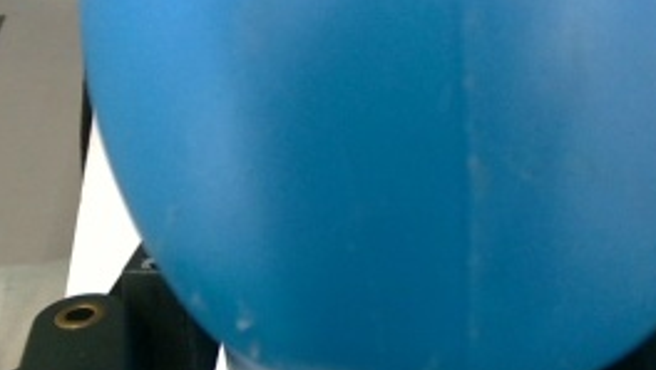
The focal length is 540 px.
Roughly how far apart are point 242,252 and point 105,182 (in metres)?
0.322

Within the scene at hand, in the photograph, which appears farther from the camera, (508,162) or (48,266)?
(48,266)

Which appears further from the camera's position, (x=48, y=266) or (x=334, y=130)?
(x=48, y=266)

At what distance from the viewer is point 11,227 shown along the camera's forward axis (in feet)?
3.578

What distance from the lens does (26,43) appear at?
4.742 feet

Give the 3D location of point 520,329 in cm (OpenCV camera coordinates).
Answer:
(1.9, 1.4, 5.4)

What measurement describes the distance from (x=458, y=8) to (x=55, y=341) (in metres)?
0.059

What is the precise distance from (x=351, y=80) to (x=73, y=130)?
1.352 m

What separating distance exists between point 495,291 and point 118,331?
0.046 metres

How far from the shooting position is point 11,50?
143.1cm

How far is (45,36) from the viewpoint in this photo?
1465mm

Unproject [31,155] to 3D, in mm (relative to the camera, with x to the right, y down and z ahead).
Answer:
(-680, -68, 1204)

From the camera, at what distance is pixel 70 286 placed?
0.975 ft

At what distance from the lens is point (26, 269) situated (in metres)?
0.449

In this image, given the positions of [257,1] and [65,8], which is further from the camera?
[65,8]

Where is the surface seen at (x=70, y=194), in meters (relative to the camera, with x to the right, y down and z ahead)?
(-0.555, 0.022, 1.140)

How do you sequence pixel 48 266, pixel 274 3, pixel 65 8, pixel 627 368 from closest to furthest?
pixel 274 3 → pixel 627 368 → pixel 48 266 → pixel 65 8

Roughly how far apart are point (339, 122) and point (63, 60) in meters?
1.561

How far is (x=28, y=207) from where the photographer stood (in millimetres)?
1118

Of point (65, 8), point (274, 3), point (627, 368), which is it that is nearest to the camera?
point (274, 3)

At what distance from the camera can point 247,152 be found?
0.159 feet

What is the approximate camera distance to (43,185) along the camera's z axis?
3.785 feet
